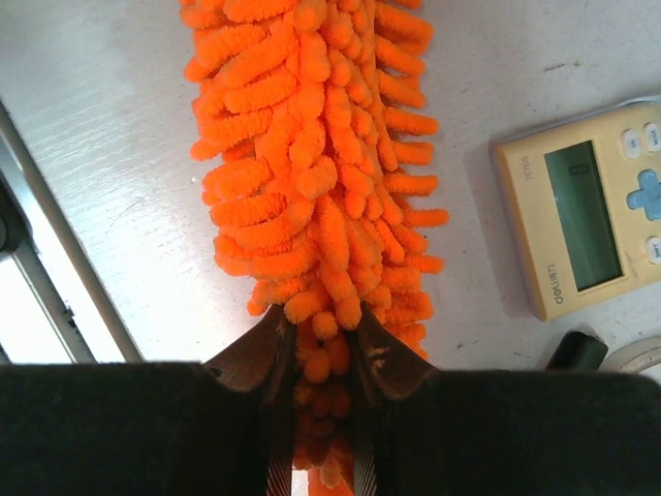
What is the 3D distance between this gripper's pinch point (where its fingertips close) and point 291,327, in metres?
0.038

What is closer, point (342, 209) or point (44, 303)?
point (342, 209)

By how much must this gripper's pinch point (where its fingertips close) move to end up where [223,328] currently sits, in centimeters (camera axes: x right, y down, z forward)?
(-4.3, 1.4, 2.2)

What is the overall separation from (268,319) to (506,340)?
124mm

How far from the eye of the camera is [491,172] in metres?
0.179

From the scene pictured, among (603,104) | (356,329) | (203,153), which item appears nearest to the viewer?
(356,329)

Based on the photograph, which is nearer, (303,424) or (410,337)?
(303,424)

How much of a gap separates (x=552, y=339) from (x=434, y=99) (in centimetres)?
12.1

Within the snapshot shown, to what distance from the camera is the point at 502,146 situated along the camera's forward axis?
0.167 m

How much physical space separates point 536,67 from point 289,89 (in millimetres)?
123

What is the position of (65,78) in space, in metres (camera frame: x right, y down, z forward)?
(-0.102, -0.068, 0.157)

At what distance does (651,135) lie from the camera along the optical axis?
0.553 ft

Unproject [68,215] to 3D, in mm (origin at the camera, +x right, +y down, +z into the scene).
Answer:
(-103, -15, 161)

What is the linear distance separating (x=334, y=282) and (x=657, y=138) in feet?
0.512

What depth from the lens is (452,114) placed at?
175mm

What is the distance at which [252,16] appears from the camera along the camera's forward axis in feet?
0.382

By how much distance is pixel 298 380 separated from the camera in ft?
0.371

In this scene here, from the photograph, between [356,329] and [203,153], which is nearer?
[356,329]

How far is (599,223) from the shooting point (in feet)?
0.559

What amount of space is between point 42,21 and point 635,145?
241mm

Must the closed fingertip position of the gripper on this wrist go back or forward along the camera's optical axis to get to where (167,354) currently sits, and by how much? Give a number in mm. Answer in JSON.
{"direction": "forward", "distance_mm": 20}

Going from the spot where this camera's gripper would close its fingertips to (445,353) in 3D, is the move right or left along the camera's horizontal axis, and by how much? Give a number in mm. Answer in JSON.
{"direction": "right", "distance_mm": 54}

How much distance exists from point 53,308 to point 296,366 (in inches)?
4.51

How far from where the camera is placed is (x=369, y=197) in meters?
0.131

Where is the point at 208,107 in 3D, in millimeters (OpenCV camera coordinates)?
(-37, -45, 126)

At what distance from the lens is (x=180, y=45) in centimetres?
16.0

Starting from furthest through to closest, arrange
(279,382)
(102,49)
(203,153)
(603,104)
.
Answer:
(603,104) > (102,49) > (203,153) > (279,382)
